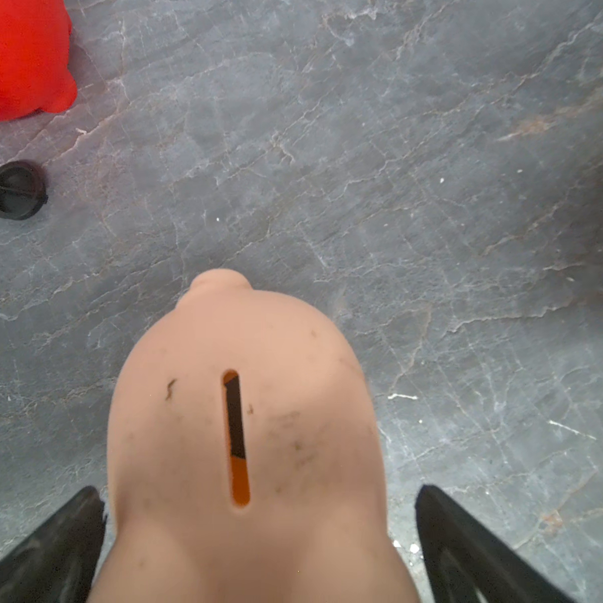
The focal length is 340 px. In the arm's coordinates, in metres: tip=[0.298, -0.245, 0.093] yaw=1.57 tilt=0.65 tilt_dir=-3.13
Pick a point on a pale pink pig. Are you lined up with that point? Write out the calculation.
Pale pink pig: at (242, 418)
Spot straight below the gripper: (258, 496)
Error right in the image ≈ -0.004 m
Error up in the image ≈ 0.021 m
Image right, in the arm's axes = (cos(yaw), sin(yaw)) = (cos(1.57), sin(1.57)) = (0.001, 1.000)
Image up, in the arm's axes = (-sin(yaw), cos(yaw)) = (-1.000, 0.001)
Move = error right × image right + error up × image up = -0.004 × (0.001, 1.000) + 0.021 × (-1.000, 0.001) = (-0.021, -0.004) m
New position = tip + move = (0.298, -0.245) + (-0.021, -0.004) = (0.277, -0.249) m
Length of the move = √((-0.021)² + (-0.004)²) = 0.021 m
Lined up (within 0.02 m)? 0.021 ≥ 0.02, so no
